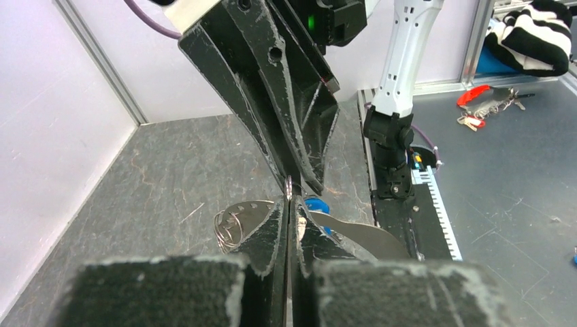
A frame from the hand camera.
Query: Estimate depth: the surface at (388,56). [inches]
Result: Roughly 19.7 in.
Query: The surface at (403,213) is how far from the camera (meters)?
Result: Roughly 0.557 m.
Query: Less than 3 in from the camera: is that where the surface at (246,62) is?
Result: Nope.
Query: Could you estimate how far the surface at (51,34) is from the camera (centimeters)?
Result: Roughly 71.5 cm.
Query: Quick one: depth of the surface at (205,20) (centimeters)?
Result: Roughly 17.6 cm.
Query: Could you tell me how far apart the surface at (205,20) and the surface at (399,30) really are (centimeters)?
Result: Roughly 39.0 cm.
